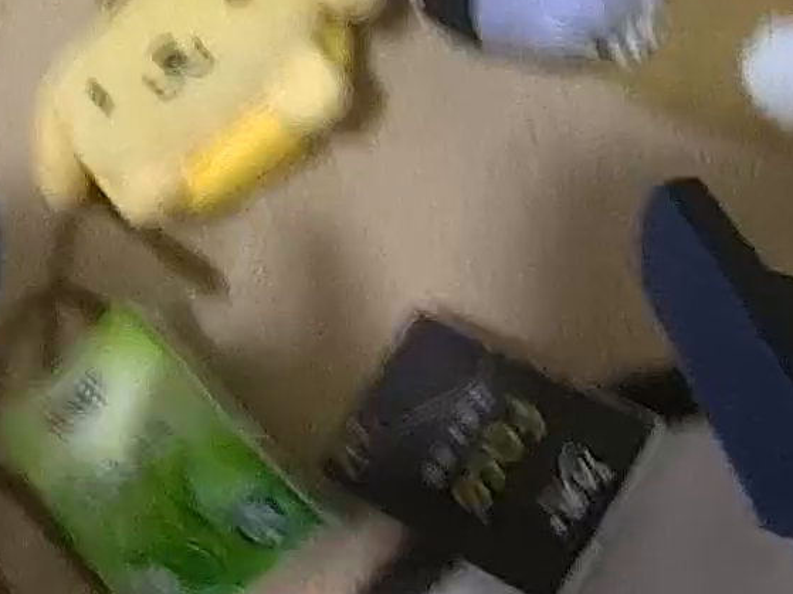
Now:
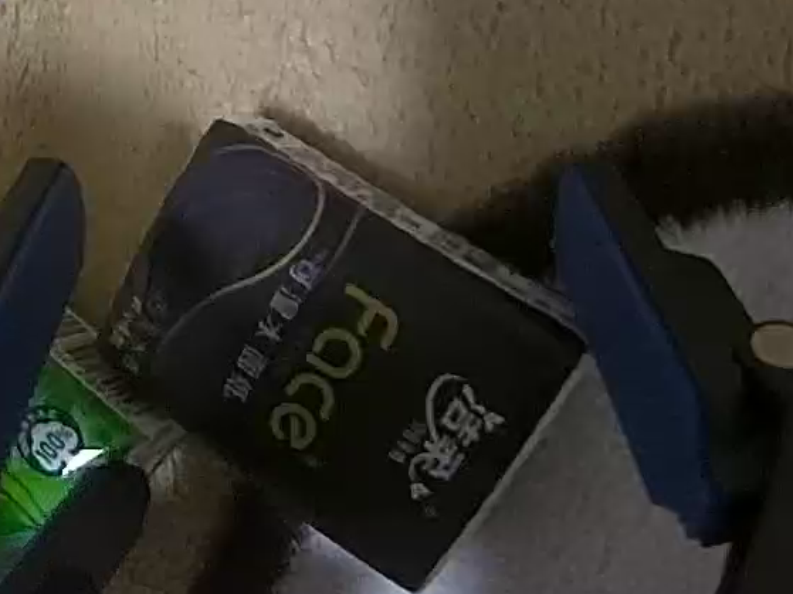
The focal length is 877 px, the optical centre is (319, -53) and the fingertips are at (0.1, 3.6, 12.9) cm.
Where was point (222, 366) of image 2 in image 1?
[419, 461]
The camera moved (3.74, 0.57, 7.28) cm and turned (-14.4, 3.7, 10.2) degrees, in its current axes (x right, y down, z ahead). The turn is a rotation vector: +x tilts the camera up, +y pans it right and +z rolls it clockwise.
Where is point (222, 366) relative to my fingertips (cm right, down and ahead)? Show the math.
Match in image 1: (419, 461)
Lens distortion: too large to triangulate
Depth by eye ≈ 11.3 cm
Right of the camera ≈ -1.4 cm
Down from the camera ≈ 5.9 cm
From the fingertips = (right, down, depth) - fingertips = (-1.4, 5.9, 11.3) - (0.1, 3.6, 12.9) = (-1.5, 2.3, -1.6) cm
Between the fingers? maybe
